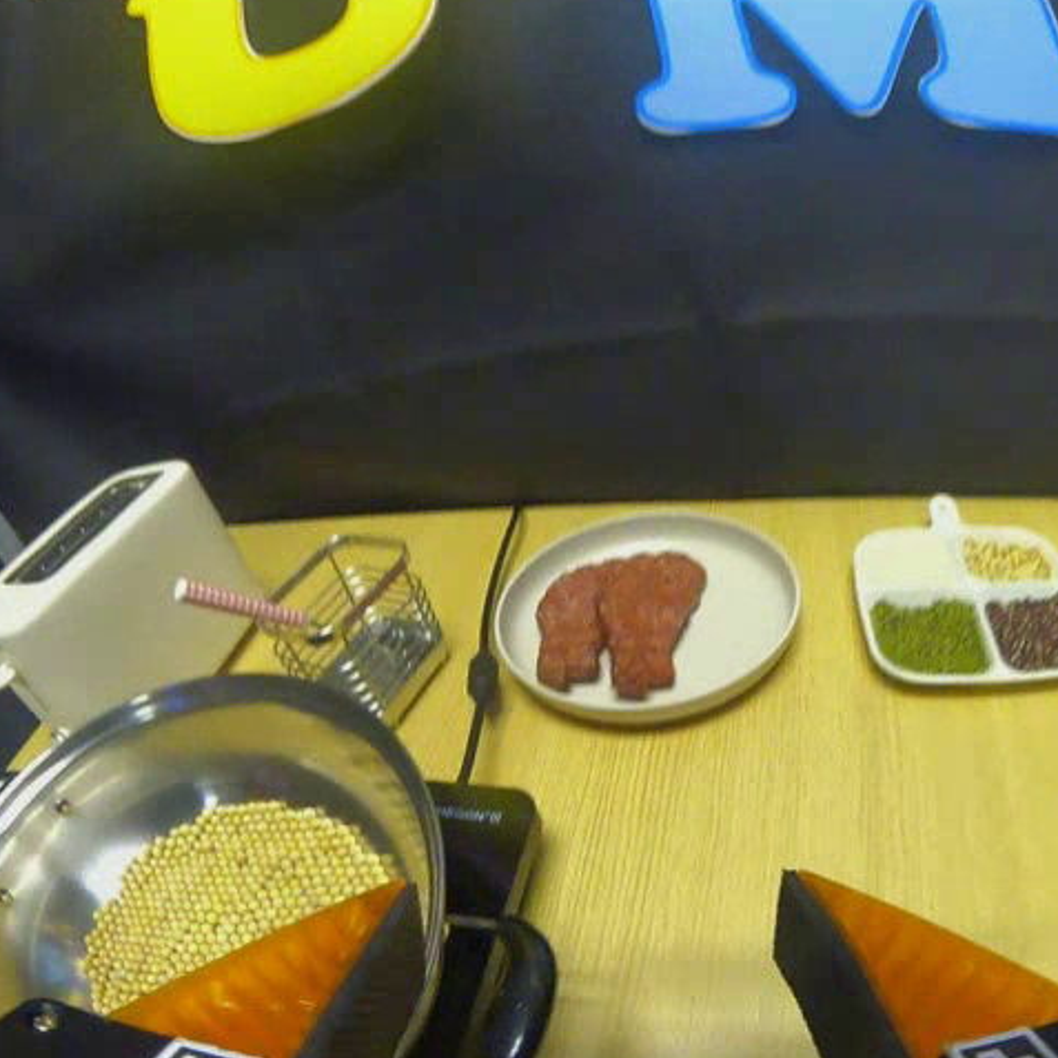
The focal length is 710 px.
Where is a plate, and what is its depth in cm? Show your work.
Pixel: (746, 617)
Edges: (495, 618), (797, 618)
Apparent size = 797 - 495 = 302 px
Real size ≈ 20.5 cm
Depth = focal length × real size / apparent size = 710 × 20.5 / 302 = 48.2 cm
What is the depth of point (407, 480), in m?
0.640
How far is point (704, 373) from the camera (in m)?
0.521
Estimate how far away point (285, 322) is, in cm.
52.8
